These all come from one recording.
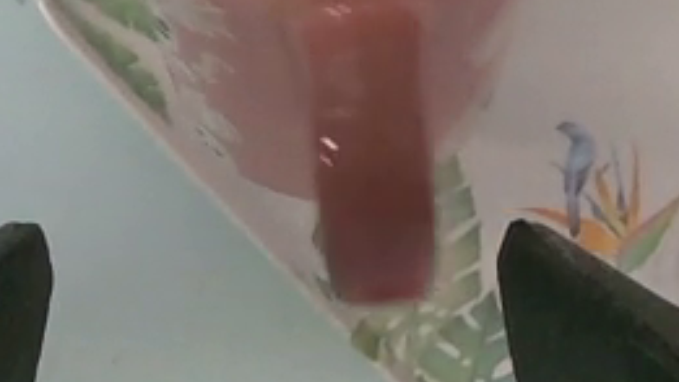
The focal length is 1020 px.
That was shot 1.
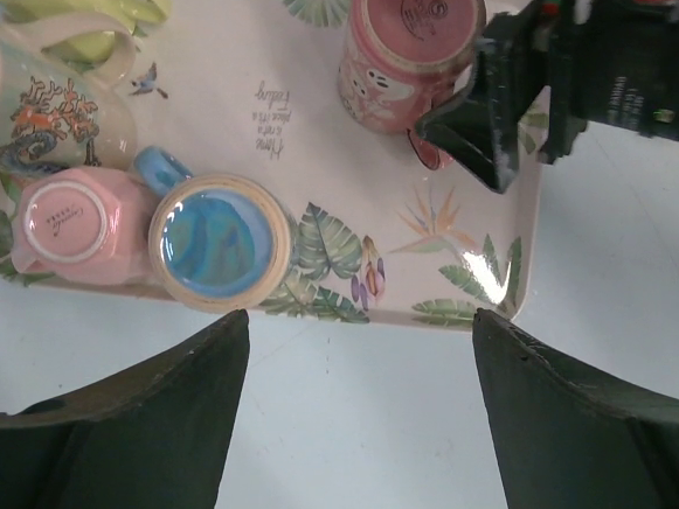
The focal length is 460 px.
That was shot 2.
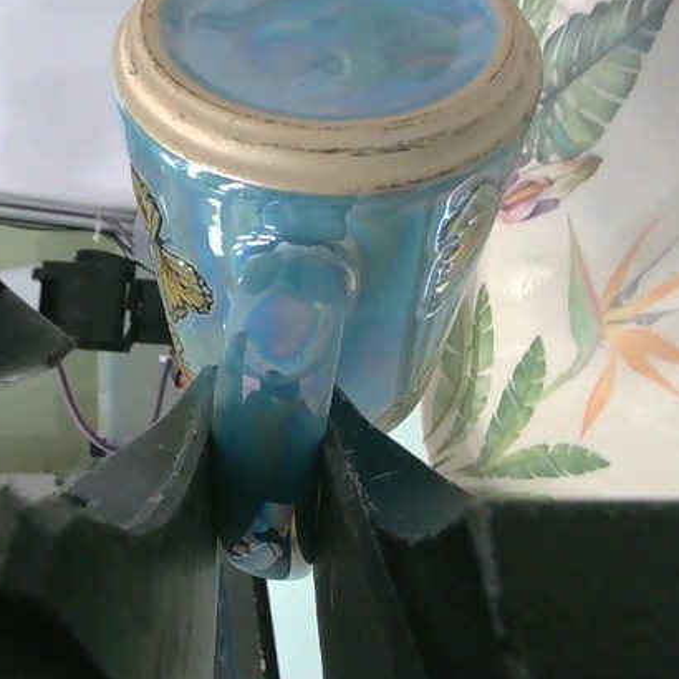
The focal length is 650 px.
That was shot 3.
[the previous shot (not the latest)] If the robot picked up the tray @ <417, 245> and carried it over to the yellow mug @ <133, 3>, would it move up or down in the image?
up
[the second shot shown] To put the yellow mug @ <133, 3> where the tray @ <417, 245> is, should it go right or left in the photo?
right
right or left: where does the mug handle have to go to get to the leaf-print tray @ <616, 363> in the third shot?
right
